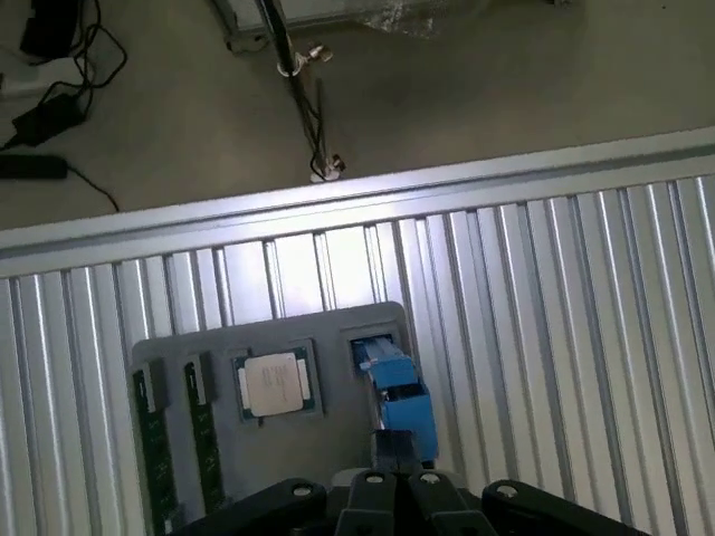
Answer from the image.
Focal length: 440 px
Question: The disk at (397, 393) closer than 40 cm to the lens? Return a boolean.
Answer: True

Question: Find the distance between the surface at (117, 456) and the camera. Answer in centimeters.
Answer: Somewhere near 32.7 cm.

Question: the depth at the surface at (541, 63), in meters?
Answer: Around 1.220 m.

